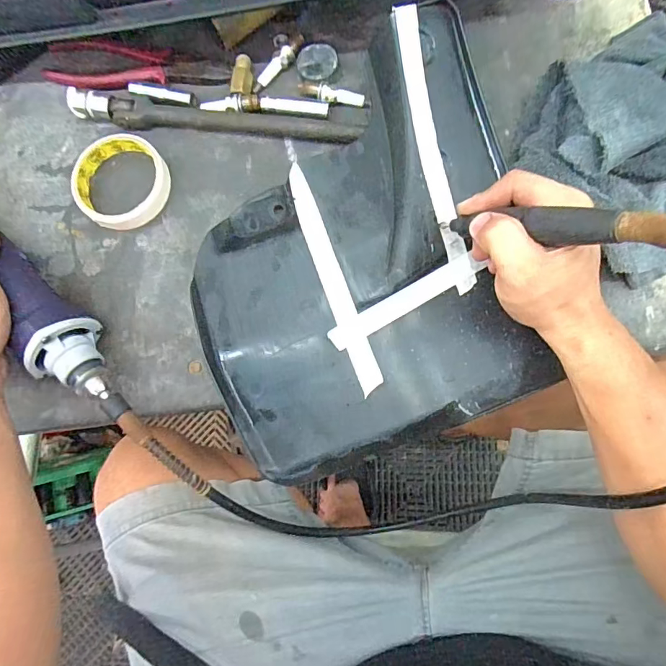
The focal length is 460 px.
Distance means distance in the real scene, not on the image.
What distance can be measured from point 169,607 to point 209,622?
0.130ft

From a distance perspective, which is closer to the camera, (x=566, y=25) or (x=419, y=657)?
(x=419, y=657)

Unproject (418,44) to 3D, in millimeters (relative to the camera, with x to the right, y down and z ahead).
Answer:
(71, -238, 379)

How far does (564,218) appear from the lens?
0.28 metres

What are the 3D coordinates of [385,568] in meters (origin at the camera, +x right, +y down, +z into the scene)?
(0.049, 0.222, 0.432)

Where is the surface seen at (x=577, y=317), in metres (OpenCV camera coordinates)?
(0.165, -0.010, 0.309)

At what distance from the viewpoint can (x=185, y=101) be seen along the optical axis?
444 millimetres

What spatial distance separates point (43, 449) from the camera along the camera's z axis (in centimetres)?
98.1

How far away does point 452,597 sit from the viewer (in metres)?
0.40

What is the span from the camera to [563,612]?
1.251ft

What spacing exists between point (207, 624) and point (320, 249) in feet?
1.12

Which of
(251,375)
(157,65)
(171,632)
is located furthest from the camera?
(157,65)

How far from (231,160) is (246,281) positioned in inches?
5.50

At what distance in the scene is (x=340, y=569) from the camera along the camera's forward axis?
0.42 metres

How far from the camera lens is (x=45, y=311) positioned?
1.239 ft

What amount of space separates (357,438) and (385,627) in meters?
0.18

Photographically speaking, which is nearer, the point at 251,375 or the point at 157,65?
the point at 251,375

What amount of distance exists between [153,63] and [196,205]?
0.505 ft

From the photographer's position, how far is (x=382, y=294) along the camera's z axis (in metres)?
0.38

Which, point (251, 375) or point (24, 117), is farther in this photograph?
point (24, 117)

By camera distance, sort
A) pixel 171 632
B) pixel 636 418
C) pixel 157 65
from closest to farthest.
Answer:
pixel 636 418 < pixel 171 632 < pixel 157 65

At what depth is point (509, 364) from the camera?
37.6cm

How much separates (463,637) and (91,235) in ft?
1.62
